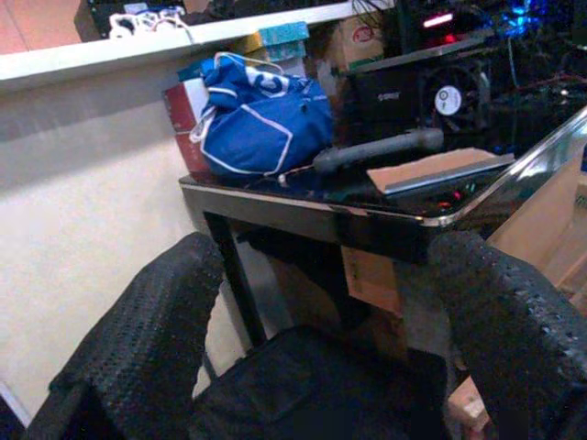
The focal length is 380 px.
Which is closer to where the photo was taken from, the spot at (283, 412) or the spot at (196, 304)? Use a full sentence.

For the spot at (283, 412) versus the spot at (196, 304), closer to the camera is the spot at (196, 304).

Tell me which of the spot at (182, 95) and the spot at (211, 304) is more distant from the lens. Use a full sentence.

In terms of distance to the camera, between the spot at (182, 95) and the spot at (211, 304) the larger belongs to the spot at (182, 95).

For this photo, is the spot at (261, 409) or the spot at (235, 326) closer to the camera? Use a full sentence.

Of the spot at (261, 409) and the spot at (235, 326), nearest the camera position is the spot at (261, 409).

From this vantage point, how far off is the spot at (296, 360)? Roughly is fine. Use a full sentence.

The image puts the spot at (296, 360) at a depth of 87 cm.

